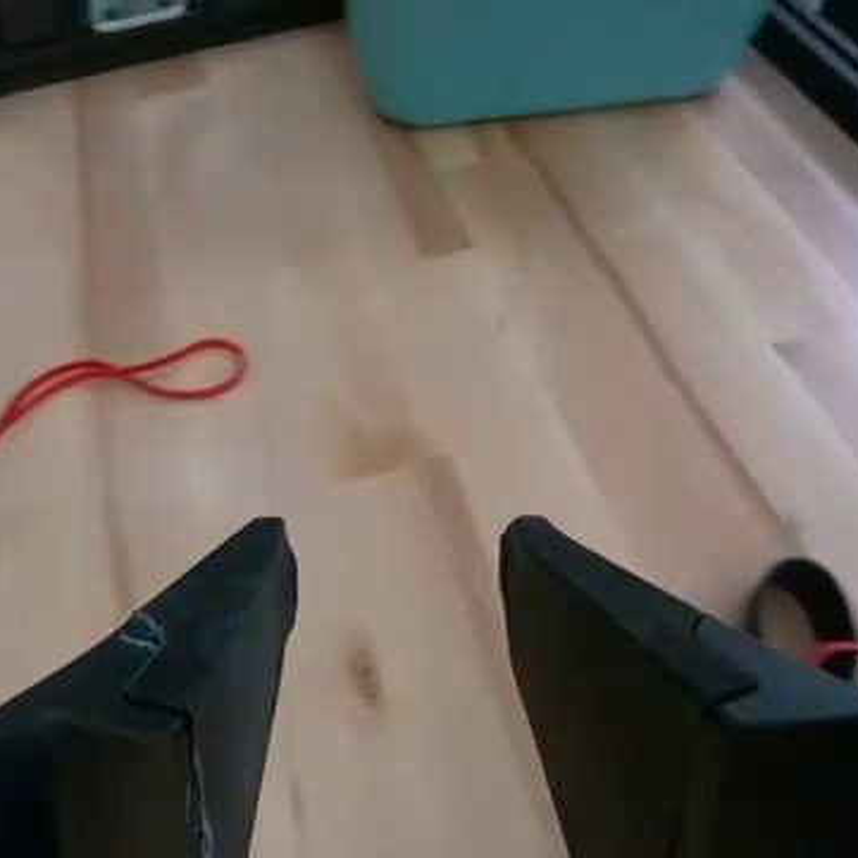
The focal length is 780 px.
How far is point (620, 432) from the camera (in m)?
0.28
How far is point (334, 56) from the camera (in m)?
0.43
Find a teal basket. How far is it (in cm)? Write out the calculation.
Position in the image: (468, 60)
Edges: (361, 63), (737, 63)
Span in pixels = 737 - 361 = 376 px
True span: about 17.5 cm
Distance = focal length * true span / span in pixels = 780 * 17.5 / 376 = 36.3 cm
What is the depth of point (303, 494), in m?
0.27
